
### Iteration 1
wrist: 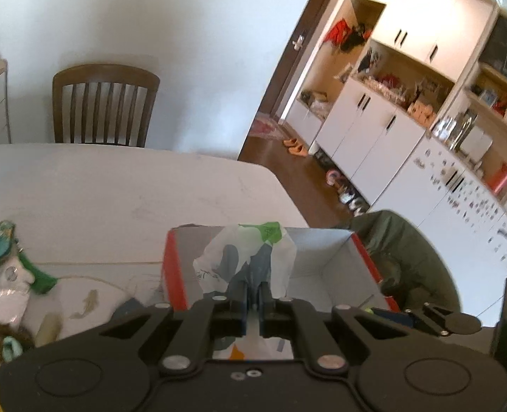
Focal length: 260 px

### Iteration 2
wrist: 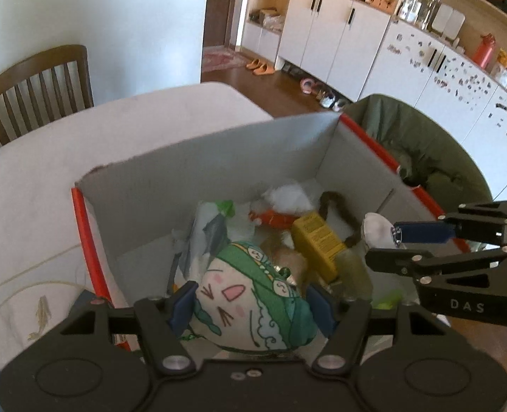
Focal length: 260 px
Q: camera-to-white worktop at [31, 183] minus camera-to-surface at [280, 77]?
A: Roughly -2.00 metres.
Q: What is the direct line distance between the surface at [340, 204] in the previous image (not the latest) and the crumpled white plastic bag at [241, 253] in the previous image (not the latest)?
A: That's roughly 2.20 metres.
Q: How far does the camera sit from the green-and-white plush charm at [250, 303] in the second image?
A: About 0.13 metres from the camera.
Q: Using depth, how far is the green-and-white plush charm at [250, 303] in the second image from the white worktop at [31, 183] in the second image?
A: About 0.36 metres, straight-line.
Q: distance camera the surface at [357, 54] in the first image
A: 2.31 metres or so.
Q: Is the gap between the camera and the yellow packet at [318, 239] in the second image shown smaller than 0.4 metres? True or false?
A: True.
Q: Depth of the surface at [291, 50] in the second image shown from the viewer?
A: Maybe 2.06 metres.
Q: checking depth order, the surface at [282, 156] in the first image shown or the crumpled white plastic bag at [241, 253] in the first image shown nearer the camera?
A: The crumpled white plastic bag at [241, 253] in the first image shown, I think.
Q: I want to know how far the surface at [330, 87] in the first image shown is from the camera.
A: 2.66 metres.
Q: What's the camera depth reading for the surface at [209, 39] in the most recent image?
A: Looks like 2.44 metres.
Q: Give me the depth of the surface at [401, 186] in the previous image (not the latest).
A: The camera is 1.72 metres from the surface at [401, 186] in the previous image (not the latest).
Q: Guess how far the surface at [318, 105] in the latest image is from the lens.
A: 2.03 metres from the camera.
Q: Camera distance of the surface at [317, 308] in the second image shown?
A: Roughly 0.12 metres.
